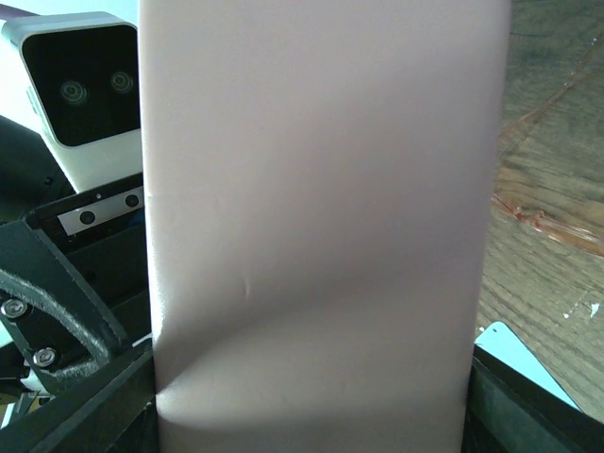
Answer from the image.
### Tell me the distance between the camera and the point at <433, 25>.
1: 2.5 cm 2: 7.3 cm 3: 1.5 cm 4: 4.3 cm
2

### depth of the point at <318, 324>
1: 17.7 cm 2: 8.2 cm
2

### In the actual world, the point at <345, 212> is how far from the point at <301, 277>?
1.7 cm.

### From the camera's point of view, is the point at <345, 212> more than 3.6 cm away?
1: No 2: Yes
2

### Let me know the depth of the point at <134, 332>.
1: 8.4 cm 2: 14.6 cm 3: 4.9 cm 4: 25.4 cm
2

